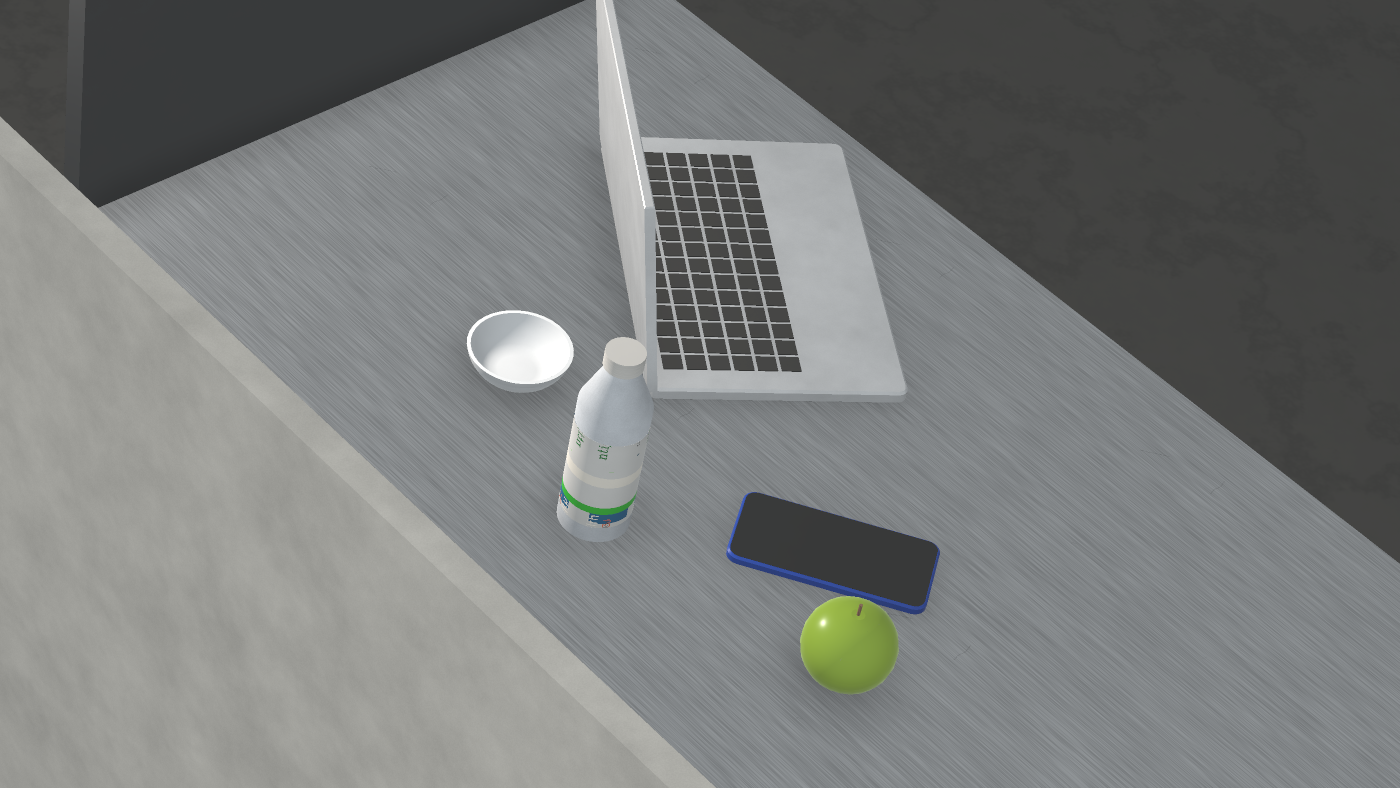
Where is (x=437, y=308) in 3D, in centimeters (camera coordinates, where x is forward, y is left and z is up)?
(249.5, 20.7, 6.7)

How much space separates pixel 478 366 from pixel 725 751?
0.385 m

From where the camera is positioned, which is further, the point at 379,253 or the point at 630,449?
the point at 379,253

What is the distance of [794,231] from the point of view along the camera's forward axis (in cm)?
261.5

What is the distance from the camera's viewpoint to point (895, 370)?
251.1 cm

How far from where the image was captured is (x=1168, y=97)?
13.332 ft

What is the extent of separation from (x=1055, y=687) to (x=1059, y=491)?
0.205 meters

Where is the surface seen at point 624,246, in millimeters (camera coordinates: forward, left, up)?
(2528, 60, 118)

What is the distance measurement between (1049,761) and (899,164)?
1708mm

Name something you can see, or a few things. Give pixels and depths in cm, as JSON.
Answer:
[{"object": "phone", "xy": [833, 552], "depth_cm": 235.9}, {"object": "bowl", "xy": [519, 350], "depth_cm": 246.9}]

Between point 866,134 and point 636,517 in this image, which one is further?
point 866,134

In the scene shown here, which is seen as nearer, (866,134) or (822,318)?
(822,318)

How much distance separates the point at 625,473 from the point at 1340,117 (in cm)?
204.5

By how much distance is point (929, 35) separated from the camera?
4077 millimetres

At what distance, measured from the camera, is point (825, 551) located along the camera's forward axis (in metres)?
2.359

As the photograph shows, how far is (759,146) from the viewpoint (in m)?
2.688

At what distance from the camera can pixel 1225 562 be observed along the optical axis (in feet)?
7.976

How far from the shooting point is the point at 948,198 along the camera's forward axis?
151.25 inches
